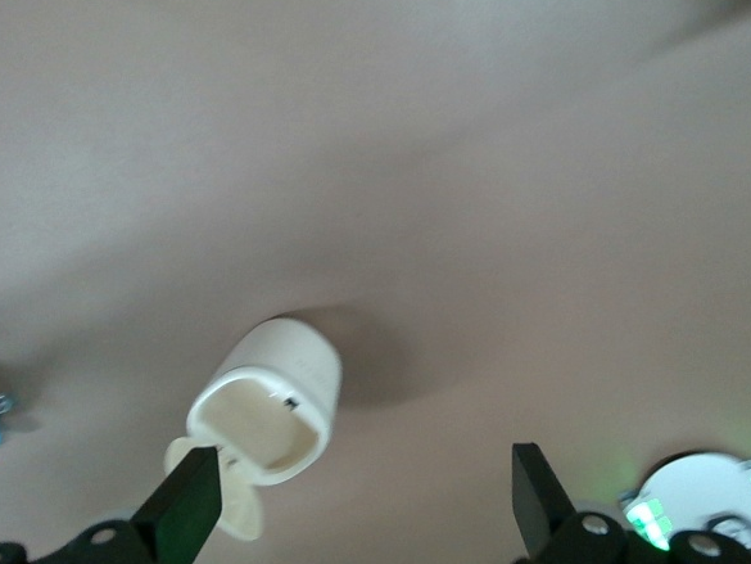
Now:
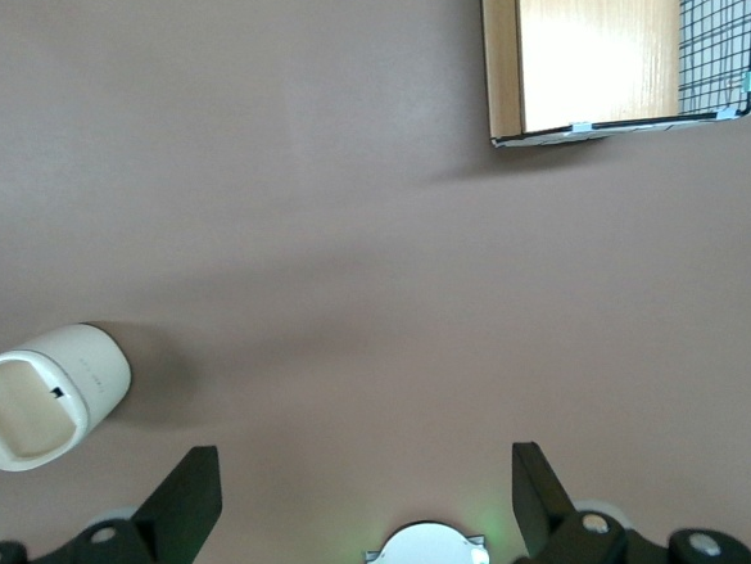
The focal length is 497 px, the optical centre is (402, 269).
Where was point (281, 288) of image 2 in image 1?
[486, 230]
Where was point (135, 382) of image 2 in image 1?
[345, 363]
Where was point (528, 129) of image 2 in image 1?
out of view
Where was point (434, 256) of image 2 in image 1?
[675, 147]
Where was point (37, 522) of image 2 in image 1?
[283, 506]
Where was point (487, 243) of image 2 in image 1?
[747, 113]
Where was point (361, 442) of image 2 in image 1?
[602, 382]
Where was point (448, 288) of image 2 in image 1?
[697, 184]
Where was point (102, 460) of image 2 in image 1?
[328, 445]
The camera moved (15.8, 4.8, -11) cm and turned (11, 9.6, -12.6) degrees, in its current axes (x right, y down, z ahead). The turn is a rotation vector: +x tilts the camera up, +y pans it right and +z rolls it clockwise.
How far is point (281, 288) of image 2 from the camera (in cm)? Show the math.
In image 1: (486, 230)
Lens distortion: small
With the camera's turn undone = (486, 230) rotated by (-11, -9.6, 12.6) degrees = (399, 335)
Parallax in x = 399 - 281 = 118 px
Pixels from centre = 399 - 402 = -3 px
Depth = (focal length * move right - pixels from centre * move ahead) / parallax = (497 * 15.8 - (-3) * (-11)) / 118 = (7852.6 - 33) / 118 = 7819.6 / 118 = 66.3 cm
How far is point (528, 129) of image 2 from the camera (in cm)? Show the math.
In image 1: out of view, so can't triangulate
Depth by eye ~ 48.0 cm
